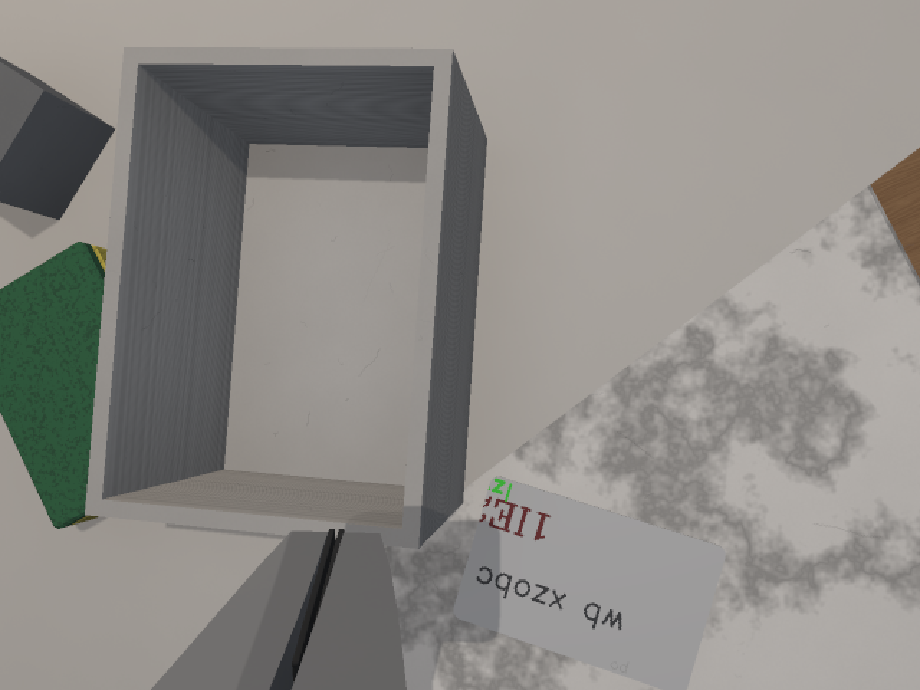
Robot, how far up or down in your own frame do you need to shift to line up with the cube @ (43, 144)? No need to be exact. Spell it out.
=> Forty-three millimetres up.
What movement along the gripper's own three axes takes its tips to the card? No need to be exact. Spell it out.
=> Sixty-five millimetres right / one hundred one millimetres down / one hundred twenty millimetres forward.
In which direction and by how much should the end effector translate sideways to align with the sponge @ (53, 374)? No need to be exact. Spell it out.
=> One hundred thirty-one millimetres left.
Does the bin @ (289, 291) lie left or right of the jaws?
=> Left.
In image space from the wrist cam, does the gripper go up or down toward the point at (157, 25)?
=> Up.
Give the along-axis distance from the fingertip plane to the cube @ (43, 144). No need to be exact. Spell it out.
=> One hundred eighty-five millimetres.
